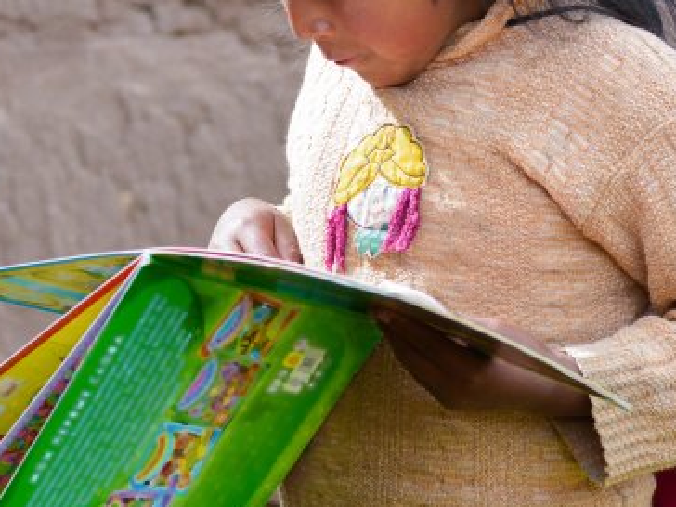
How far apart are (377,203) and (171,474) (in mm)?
323

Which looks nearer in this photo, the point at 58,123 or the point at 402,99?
the point at 402,99

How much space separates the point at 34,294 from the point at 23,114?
62.8 inches

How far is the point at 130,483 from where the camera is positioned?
1.75m

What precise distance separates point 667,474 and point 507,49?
47 cm

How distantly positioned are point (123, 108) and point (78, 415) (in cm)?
179

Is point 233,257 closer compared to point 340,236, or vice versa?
point 233,257

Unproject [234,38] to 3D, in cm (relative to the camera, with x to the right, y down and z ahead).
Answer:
(-19, -39, 345)

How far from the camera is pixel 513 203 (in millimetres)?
1750

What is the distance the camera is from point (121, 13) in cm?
338

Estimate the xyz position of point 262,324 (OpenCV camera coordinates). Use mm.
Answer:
(-69, 65, 1740)

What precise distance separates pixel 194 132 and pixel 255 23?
0.24 m

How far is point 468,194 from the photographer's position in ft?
5.78

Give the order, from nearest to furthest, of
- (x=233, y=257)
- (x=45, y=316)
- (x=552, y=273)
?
(x=233, y=257) → (x=552, y=273) → (x=45, y=316)

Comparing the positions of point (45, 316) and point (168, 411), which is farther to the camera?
point (45, 316)

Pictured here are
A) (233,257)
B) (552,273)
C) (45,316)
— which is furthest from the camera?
(45,316)

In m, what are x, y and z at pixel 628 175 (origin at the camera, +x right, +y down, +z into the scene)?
(0.26, -0.07, 1.71)

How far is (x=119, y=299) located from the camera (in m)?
1.54

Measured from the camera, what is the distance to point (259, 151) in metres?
3.44

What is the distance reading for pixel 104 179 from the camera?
3.34 metres

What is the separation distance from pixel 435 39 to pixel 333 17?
0.11 m

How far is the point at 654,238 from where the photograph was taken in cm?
171

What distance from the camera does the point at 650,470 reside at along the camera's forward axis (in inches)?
69.2
